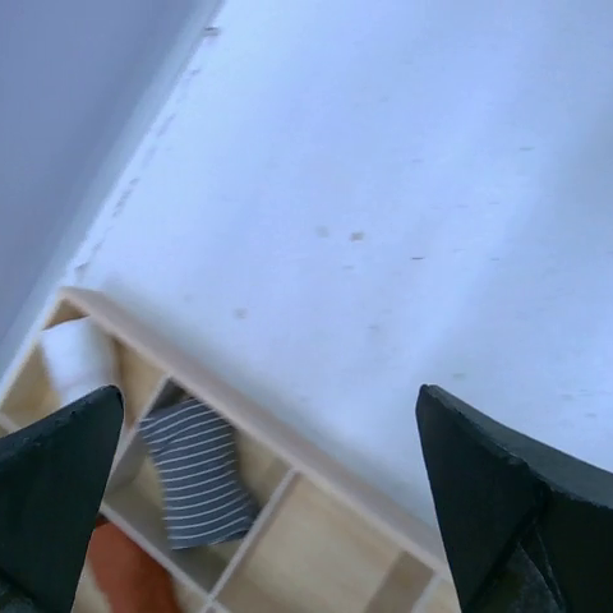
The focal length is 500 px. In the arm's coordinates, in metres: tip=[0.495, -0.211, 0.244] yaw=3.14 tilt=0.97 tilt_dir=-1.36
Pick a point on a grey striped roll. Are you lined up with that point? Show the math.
Grey striped roll: pixel (211, 510)
Where the gripper would land if it went straight down: (375, 373)
Error right in the image ≈ -0.105 m
Error up in the image ≈ -0.092 m
Image right, in the arm's axes = (cos(yaw), sin(yaw)) = (cos(3.14), sin(3.14)) = (-1.000, 0.002)
Image up, in the arm's axes = (-sin(yaw), cos(yaw)) = (-0.002, -1.000)
Move = error right × image right + error up × image up = -0.105 × (-1.000, 0.002) + (-0.092) × (-0.002, -1.000) = (0.105, 0.092) m
Goal = tip + move = (0.495, -0.211) + (0.105, 0.092) = (0.600, -0.119) m
Distance to move = √(0.105² + 0.092²) = 0.140 m
Lined up (within 0.02 m)? 0.140 ≥ 0.02, so no
